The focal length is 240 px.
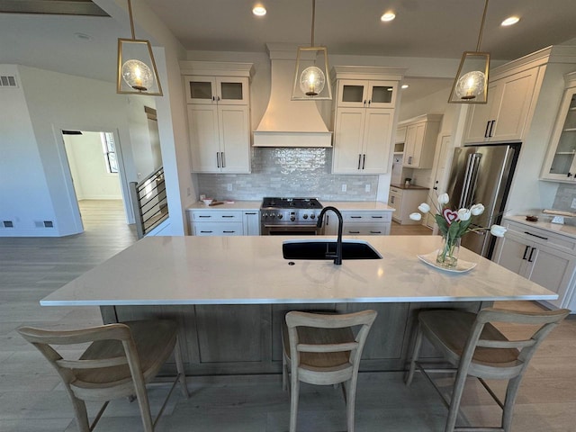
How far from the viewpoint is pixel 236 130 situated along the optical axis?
3266 mm

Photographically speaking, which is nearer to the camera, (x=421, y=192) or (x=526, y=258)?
(x=526, y=258)

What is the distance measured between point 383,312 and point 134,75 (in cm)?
225

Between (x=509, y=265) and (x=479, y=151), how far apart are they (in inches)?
58.5

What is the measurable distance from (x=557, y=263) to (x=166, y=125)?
4391 mm

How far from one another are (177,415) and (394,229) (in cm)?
499

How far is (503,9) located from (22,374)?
5.10 metres

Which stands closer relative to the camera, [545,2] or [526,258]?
[545,2]

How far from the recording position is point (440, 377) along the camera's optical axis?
175cm

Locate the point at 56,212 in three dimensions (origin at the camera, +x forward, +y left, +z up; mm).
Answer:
(4422, 4353, 59)

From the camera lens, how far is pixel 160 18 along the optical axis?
8.16 ft

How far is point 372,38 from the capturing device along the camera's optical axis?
9.34 ft

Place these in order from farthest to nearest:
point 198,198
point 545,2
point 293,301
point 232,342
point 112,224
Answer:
point 112,224
point 198,198
point 545,2
point 232,342
point 293,301

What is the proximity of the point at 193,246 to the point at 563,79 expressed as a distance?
13.5 ft

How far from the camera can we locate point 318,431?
1.39 meters

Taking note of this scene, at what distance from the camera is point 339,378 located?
1.18 m

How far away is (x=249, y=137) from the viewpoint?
11.0 ft

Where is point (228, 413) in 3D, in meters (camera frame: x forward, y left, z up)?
(1.48, 0.38, -1.25)

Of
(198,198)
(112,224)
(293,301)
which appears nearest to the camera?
(293,301)

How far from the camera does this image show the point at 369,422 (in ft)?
4.73

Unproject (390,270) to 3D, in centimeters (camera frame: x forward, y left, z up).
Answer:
(149, -65, -35)

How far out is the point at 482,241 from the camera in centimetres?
312

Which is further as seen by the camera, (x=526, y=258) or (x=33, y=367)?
(x=526, y=258)
